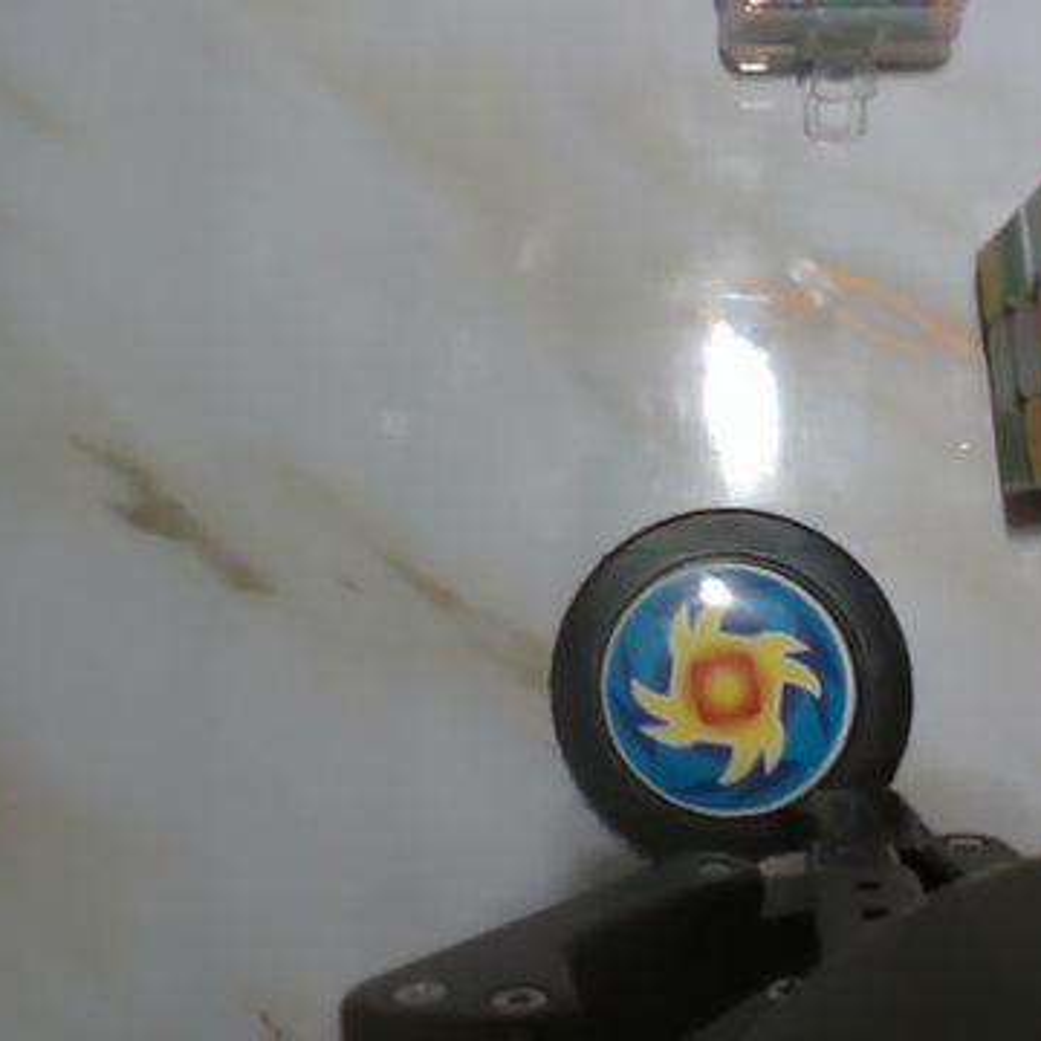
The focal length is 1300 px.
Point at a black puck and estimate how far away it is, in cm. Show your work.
Pixel: (730, 680)
Endpoints: (550, 682), (909, 682)
Apparent span = 909 - 550 = 359 px
Actual span ≈ 7.2 cm
Distance from the camera = focal length * actual span / apparent span = 1300 * 7.2 / 359 = 26.1 cm
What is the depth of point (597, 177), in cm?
29.7
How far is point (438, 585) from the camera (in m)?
0.29
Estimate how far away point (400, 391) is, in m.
0.29
